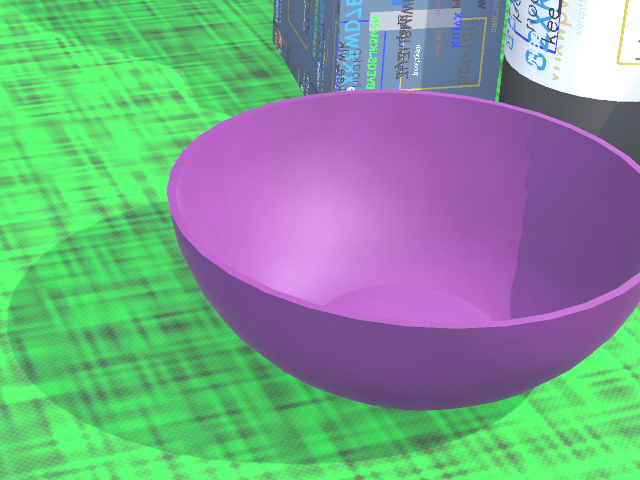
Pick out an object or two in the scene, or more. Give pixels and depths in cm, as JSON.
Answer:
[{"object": "bowl", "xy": [411, 242], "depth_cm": 58.8}]

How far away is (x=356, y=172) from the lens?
1.941 ft

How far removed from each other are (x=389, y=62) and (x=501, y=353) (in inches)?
9.55

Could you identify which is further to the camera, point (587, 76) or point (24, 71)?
point (24, 71)

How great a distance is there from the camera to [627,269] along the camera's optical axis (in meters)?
0.53

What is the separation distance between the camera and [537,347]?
1.510ft

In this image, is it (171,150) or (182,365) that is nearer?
(182,365)

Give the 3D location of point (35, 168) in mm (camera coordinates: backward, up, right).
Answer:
(-652, 30, -118)

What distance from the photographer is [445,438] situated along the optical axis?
0.50 meters

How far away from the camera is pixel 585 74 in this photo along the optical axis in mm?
639

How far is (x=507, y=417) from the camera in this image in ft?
1.68

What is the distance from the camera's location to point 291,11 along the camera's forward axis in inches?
29.06

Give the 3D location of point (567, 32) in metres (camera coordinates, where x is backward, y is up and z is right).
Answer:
(-0.635, 0.084, 0.100)

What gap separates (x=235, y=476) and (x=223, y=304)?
5.3 centimetres

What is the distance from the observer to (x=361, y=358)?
0.46 m

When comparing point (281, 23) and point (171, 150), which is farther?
point (281, 23)

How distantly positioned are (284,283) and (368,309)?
1.25 inches

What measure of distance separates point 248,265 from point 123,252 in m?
0.06
